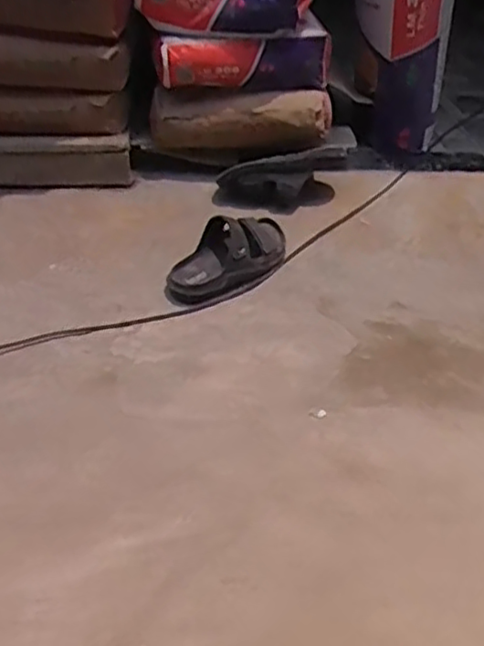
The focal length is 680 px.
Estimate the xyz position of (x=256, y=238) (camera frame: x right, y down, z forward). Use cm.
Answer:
(2.9, -17.0, 138.8)

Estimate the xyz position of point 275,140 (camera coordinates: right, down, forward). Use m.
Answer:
(0.075, -0.409, 1.542)

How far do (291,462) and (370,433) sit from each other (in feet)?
0.447

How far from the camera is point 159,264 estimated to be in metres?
1.392

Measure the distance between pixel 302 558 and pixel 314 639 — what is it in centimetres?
10.5

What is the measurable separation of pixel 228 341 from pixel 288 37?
712mm

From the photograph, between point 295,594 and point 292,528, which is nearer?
point 295,594

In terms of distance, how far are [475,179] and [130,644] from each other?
4.476 ft

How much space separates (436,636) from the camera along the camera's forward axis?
0.744 metres

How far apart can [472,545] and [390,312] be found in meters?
0.533

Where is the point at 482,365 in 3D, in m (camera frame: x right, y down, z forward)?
(0.419, 0.073, 1.176)

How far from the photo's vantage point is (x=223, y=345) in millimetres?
1203

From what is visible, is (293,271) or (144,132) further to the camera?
(144,132)

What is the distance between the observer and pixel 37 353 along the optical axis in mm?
1171

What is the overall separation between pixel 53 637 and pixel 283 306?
0.733 metres

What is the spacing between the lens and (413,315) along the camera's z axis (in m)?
1.289

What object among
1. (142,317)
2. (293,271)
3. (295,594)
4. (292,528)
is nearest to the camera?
(295,594)

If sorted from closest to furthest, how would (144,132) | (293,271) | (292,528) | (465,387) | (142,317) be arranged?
(292,528) → (465,387) → (142,317) → (293,271) → (144,132)

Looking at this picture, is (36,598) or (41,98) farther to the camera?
(41,98)

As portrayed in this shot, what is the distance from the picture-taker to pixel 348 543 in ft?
2.741

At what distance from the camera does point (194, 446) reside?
97.9cm

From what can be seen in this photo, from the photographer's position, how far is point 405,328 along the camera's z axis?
1.262 meters

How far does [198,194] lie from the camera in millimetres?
1544
